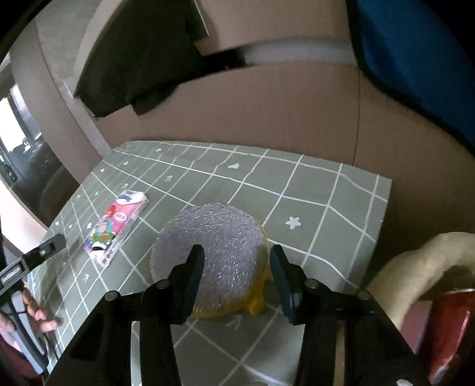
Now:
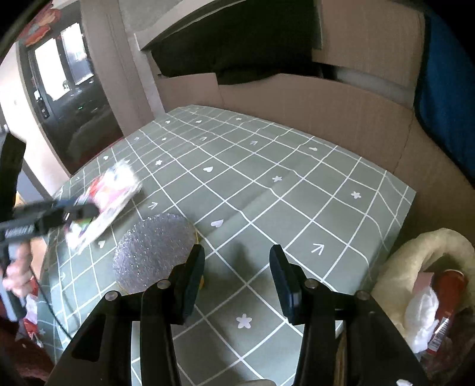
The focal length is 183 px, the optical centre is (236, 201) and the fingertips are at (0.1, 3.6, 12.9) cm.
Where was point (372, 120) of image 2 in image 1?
[303, 101]
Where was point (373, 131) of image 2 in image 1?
[308, 117]
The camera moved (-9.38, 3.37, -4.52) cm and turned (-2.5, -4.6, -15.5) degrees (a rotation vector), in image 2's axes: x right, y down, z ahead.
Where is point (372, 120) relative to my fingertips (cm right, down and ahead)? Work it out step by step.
Same point in image 1: (303, 101)
Lens distortion: too large to triangulate
Depth by eye ~ 19.6 cm
Right of the camera ~ 20.3 cm
Down from the camera ~ -12.1 cm
From the fingertips = (right, down, depth) - fingertips = (20.3, -12.1, 19.6) - (0.1, 3.6, 12.9) = (20.2, -15.7, 6.7) cm
Would closing now pinch that exact spot? no
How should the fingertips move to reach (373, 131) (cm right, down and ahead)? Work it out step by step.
Same point in image 1: (308, 117)
Lens distortion: too large to triangulate
Depth by eye ~ 20.7 cm
Right of the camera ~ 20.9 cm
Down from the camera ~ -10.6 cm
From the fingertips = (right, down, depth) - fingertips = (20.9, -10.6, 20.7) - (0.1, 3.6, 12.9) = (20.8, -14.2, 7.8) cm
Would closing now pinch that exact spot? no
